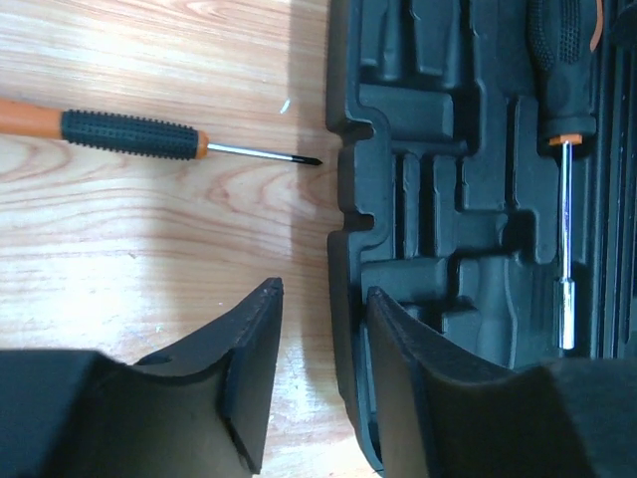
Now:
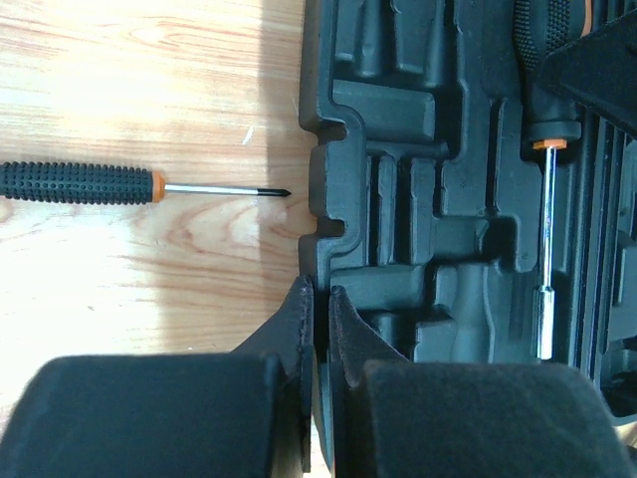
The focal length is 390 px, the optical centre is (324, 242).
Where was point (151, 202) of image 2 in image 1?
[194, 159]
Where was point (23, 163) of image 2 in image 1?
[85, 112]
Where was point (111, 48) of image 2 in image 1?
[168, 17]
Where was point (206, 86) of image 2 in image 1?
[250, 57]
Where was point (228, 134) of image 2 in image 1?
[267, 103]
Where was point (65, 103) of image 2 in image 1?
[123, 63]
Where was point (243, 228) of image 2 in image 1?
[276, 192]
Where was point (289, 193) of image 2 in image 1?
[320, 162]
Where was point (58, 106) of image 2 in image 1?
[117, 65]
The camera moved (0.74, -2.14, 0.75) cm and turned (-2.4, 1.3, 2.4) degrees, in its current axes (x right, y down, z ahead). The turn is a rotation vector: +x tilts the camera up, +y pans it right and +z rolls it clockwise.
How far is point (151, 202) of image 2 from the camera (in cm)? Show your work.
Same point in image 1: (194, 159)
Lens distortion: small
With the camera's turn undone = (194, 159) rotated by (2.4, -1.3, -2.4) degrees = (179, 147)
Parallax in y = 147 - 202 = -55 px
Pixels from centre = 147 - 242 = -95 px
Depth = (focal length × move down - pixels from centre × move ahead) / parallax = (390 × (-2.14) - (-95) × 0.75) / (-55) = (-834.6 - (-71.25)) / (-55) = -763.35 / (-55) = 13.9 cm
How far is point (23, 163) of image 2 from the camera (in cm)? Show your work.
Same point in image 1: (85, 112)
Lens distortion: small
With the camera's turn undone = (85, 112) rotated by (2.4, -1.3, -2.4) degrees = (63, 102)
Parallax in y = 102 - 163 = -61 px
Pixels from centre = 102 - 242 = -140 px
Depth = (focal length × move down - pixels from centre × move ahead) / parallax = (390 × (-2.14) - (-140) × 0.75) / (-61) = (-834.6 - (-105)) / (-61) = -729.6 / (-61) = 12.0 cm
